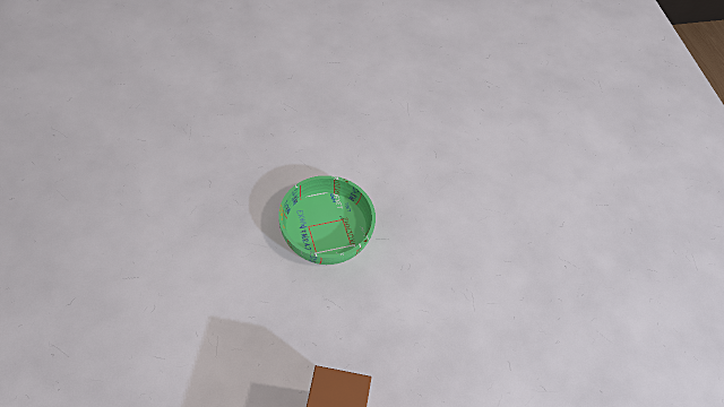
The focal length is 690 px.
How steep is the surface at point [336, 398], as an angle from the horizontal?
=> about 0°
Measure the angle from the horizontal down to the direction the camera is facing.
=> about 57°
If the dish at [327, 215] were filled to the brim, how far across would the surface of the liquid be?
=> about 7.1 centimeters
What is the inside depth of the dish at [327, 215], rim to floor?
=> about 1.7 centimeters
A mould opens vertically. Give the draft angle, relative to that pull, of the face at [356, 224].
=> about 90°
